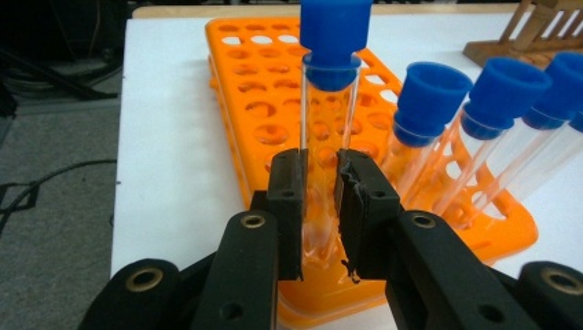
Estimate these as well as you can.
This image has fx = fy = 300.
Which sits in front relative to the camera, the orange rack seen at (275, 90) or point (513, 131)?
=> Point (513, 131).
Range to point (151, 116)?
=> About 9.2 in.
How far is the orange rack seen at (275, 90) from point (270, 70)?
=> About 1.2 in.
Please tell me the depth of point (426, 156) as seen from the camera.
=> About 3.6 in.
What's the depth of point (145, 253) in this frame?
=> About 6.2 in.
I'd like to know which is nearer the camera: point (270, 70) or point (231, 125).
=> Point (231, 125).
Point (363, 127) closer than 3 in to the lens? Answer yes or no.
=> No.
